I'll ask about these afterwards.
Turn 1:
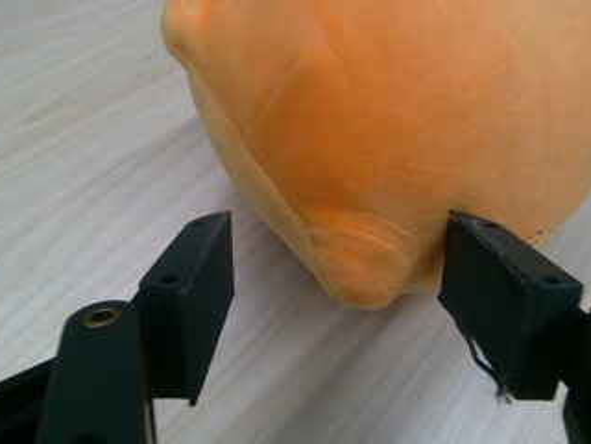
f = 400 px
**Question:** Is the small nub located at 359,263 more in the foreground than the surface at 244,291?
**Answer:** Yes.

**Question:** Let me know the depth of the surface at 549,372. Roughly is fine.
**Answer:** 7 cm.

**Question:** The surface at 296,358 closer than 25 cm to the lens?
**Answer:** Yes.

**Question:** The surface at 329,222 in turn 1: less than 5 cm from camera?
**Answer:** No.

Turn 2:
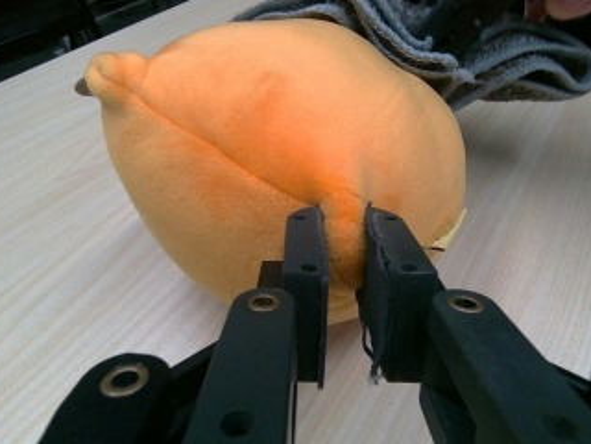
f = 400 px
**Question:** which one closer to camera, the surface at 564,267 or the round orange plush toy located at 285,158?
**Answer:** The round orange plush toy located at 285,158.

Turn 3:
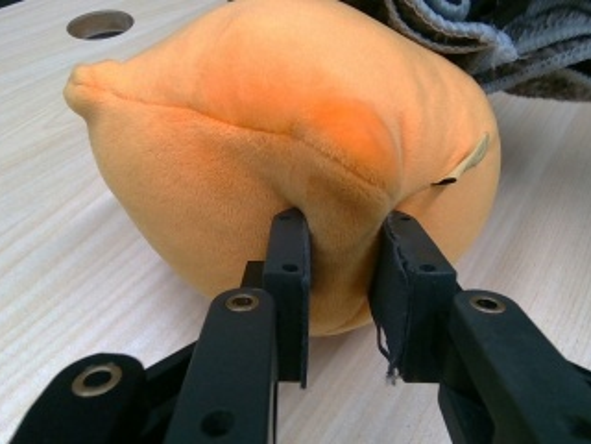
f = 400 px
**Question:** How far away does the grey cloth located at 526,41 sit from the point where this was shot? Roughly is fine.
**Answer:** 15 cm.

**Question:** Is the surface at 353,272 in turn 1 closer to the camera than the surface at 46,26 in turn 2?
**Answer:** Yes.

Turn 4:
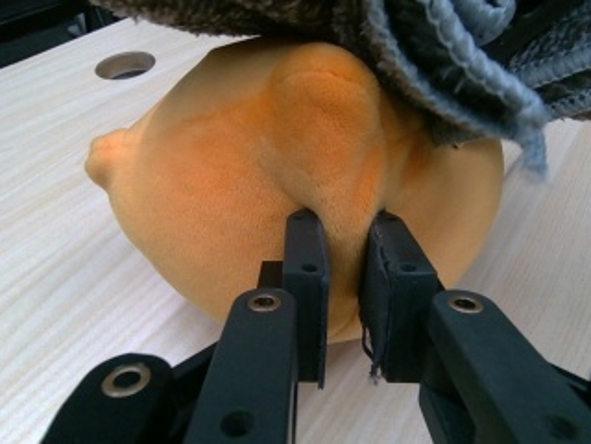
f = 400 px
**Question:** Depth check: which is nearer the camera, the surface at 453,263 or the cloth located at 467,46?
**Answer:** The cloth located at 467,46.

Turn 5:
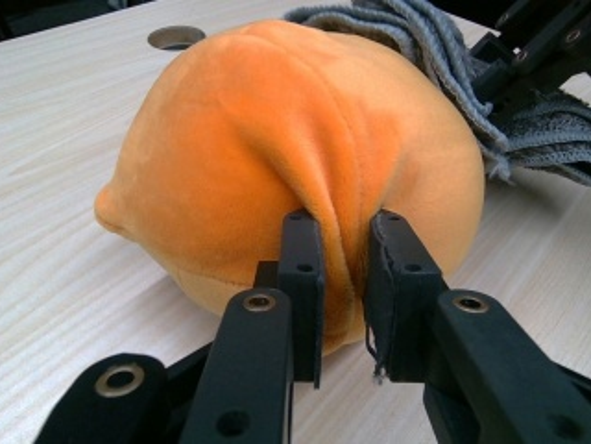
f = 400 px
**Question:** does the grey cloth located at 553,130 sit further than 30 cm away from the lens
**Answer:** No.

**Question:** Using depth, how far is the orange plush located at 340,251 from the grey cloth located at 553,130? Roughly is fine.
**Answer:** 14 cm.

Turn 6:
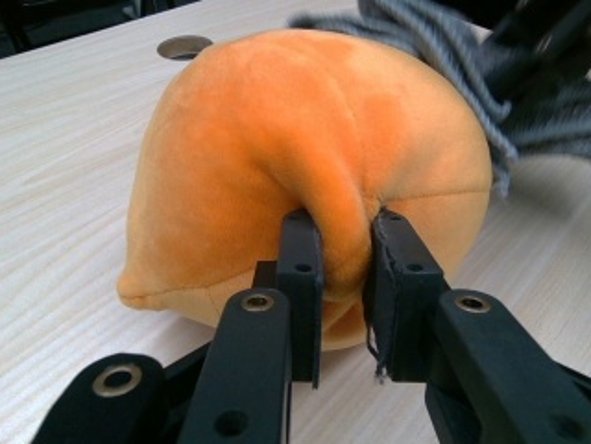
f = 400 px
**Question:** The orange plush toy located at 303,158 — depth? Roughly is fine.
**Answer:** 9 cm.

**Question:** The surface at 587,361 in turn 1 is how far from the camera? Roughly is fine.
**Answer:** 6 cm.

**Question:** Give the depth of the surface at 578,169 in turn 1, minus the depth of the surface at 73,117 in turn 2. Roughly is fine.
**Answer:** -20 cm.

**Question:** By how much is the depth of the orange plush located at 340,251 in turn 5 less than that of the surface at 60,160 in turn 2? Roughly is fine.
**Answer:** 18 cm.

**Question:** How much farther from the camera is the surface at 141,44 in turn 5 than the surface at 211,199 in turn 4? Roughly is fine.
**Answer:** 24 cm.

